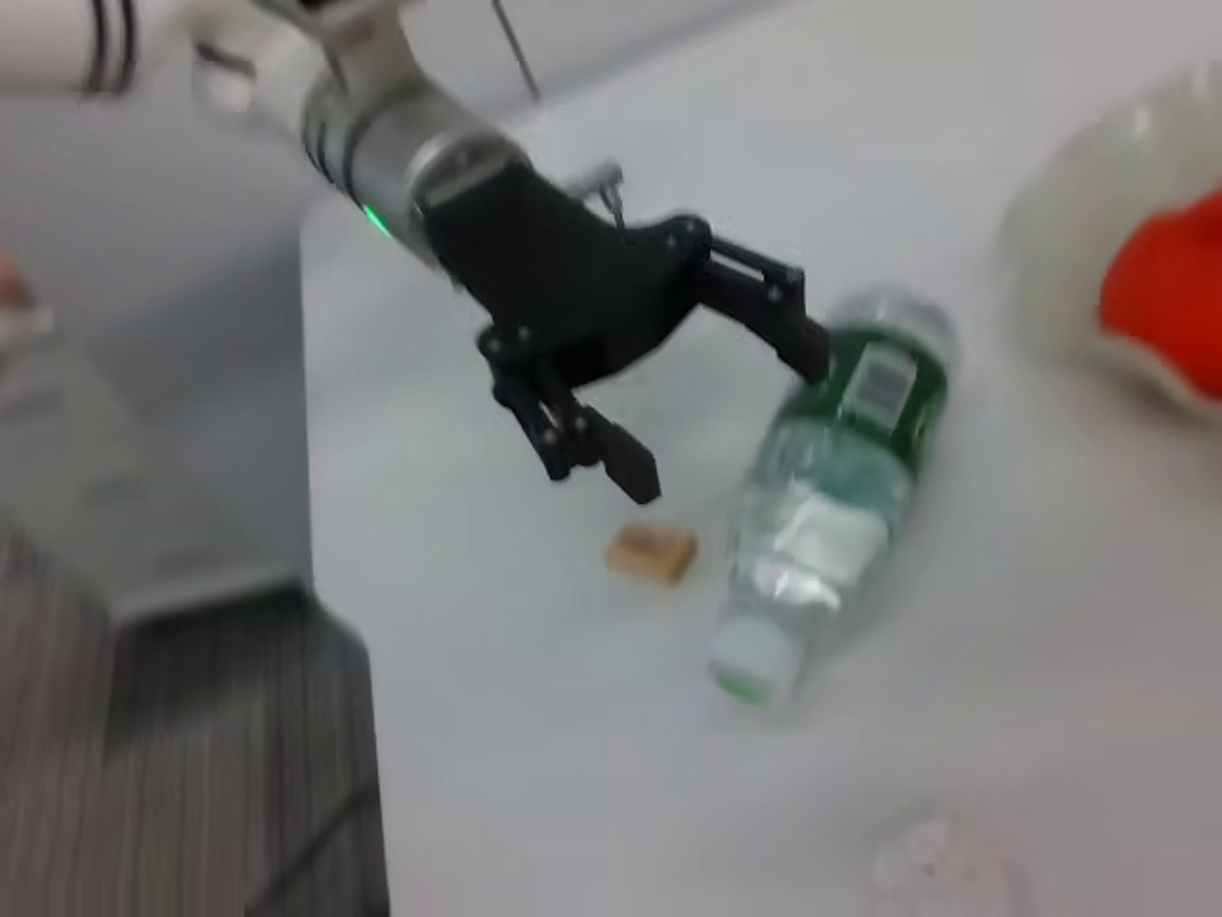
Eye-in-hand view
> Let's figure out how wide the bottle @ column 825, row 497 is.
I'd put it at 5.7 cm.
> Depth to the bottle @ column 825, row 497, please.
Estimated at 41.0 cm.
